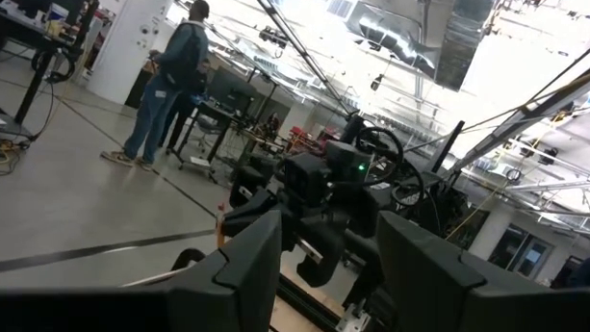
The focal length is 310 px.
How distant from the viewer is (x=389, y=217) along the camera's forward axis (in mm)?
97

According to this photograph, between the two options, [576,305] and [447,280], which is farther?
[447,280]

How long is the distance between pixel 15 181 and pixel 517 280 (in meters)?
2.51

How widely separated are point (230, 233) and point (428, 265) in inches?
11.61

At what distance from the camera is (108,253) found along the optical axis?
1711mm

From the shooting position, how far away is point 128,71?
3937 millimetres

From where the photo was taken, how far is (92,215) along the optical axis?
197.3 cm

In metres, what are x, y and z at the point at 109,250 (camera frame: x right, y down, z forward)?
(-1.029, 0.470, 1.741)

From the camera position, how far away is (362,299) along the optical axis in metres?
0.71

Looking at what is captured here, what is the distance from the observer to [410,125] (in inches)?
177.10

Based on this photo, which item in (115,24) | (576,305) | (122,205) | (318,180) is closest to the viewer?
(576,305)

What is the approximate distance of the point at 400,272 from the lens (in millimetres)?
85

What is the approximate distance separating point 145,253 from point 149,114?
161.2 cm

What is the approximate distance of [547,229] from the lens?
405.6 centimetres

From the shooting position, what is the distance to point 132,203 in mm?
2358

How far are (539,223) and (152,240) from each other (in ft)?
15.40

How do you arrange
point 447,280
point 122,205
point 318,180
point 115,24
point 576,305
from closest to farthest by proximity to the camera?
point 576,305
point 447,280
point 318,180
point 122,205
point 115,24

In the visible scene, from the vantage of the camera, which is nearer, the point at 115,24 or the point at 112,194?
the point at 112,194

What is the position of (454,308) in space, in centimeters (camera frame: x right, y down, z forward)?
(3.2, 2.8, 6.1)

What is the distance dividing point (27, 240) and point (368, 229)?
176.9 centimetres

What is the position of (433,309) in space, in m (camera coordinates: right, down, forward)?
(0.031, 0.032, 0.069)

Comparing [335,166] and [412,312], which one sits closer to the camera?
[412,312]
